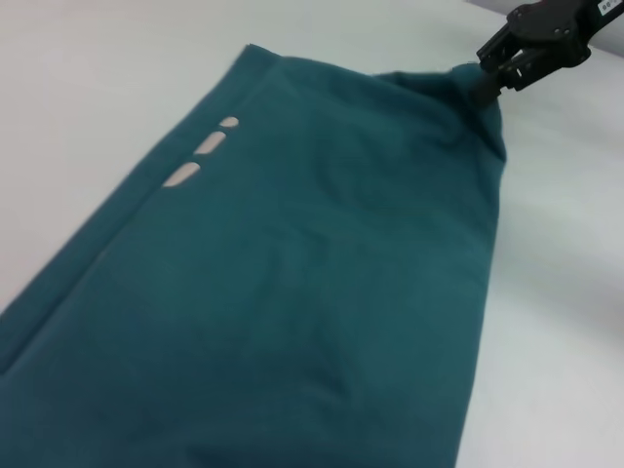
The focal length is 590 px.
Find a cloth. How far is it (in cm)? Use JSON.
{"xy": [269, 304], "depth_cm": 34.1}
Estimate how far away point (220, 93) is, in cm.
50.4
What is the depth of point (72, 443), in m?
0.27
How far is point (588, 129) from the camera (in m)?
0.59
